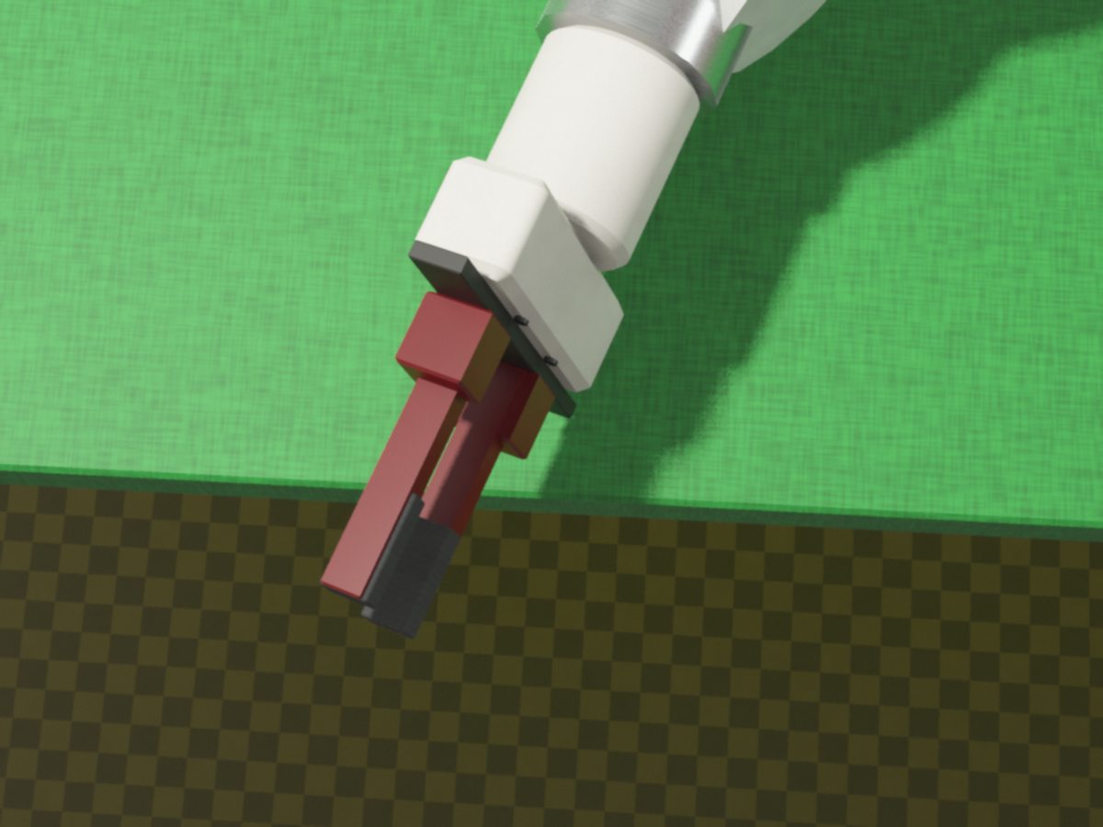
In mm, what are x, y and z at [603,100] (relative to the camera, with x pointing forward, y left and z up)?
(692, -16, 98)

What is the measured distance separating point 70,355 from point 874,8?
323 millimetres

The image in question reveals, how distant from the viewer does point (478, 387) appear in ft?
2.21

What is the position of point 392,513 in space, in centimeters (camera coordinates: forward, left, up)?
(66.2, 4.8, -3.0)

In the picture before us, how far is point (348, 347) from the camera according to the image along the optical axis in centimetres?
79.6

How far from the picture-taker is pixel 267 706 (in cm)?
169.5

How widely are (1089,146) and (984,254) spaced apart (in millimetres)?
58

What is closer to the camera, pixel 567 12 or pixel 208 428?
pixel 567 12

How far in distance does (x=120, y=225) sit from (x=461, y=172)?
192mm

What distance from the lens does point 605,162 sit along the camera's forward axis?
689mm

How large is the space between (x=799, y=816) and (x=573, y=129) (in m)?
1.07

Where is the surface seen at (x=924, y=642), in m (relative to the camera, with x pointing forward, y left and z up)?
(1.700, -0.287, -0.177)

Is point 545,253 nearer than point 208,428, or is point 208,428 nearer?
point 545,253

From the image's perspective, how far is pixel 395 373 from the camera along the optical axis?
0.79m

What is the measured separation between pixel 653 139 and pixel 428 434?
0.12 metres

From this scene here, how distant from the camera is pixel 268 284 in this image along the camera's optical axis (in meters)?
0.80

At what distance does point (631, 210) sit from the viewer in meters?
0.70

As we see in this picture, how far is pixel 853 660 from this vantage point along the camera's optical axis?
1.70 meters

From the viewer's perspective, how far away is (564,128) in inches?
27.16

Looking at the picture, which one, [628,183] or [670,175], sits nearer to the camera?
[628,183]

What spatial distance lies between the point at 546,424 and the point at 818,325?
104 mm
